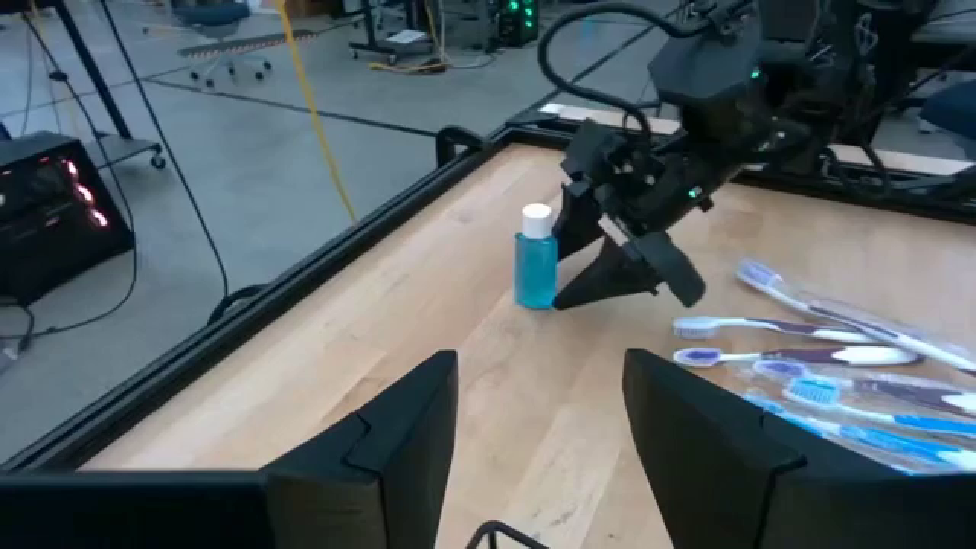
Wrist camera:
<question>If the image were rotated 180 degrees, which side of the toothbrush at (699, 357) would the white cap at (537, 212) be on, left or right?
Options: right | left</question>
<answer>right</answer>
<question>Sweeping your eyes across this photo in one direction, from which side, left or right, should you start so that the toothbrush at (699, 357) is seen before the white cap at (537, 212)?
Options: left | right</question>
<answer>right</answer>
